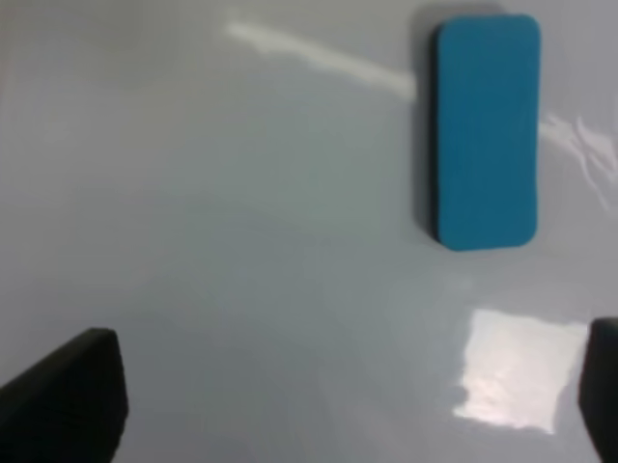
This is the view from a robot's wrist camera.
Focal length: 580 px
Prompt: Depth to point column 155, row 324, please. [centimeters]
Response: 29.4 cm.

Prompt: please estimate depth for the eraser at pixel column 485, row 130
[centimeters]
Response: 28.5 cm or so.

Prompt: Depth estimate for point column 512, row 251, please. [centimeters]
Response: 31.4 cm or so.

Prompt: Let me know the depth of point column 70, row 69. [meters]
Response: Close to 0.277 m.

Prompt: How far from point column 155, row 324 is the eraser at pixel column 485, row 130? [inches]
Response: 7.4 in or so.

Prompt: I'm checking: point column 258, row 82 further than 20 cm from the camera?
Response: yes

